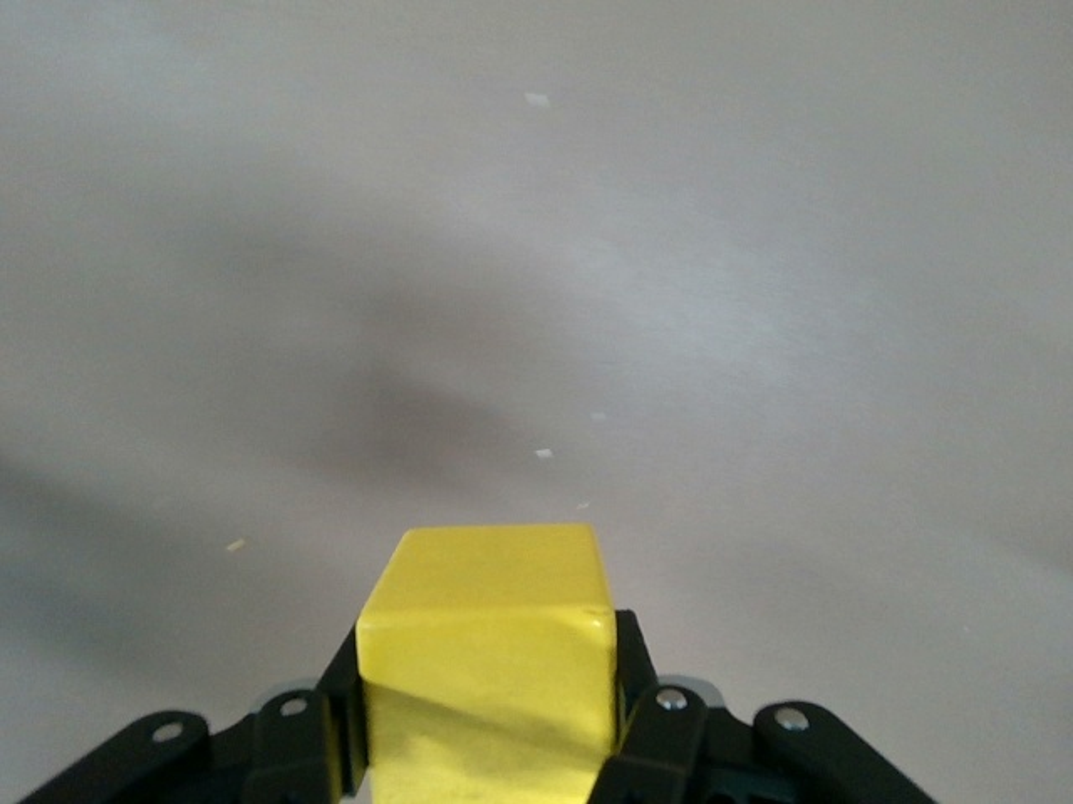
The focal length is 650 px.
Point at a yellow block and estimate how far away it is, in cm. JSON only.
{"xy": [487, 623], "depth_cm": 12.9}
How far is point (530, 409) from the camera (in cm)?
32.8
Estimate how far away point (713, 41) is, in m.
0.293
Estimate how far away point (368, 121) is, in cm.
30.2
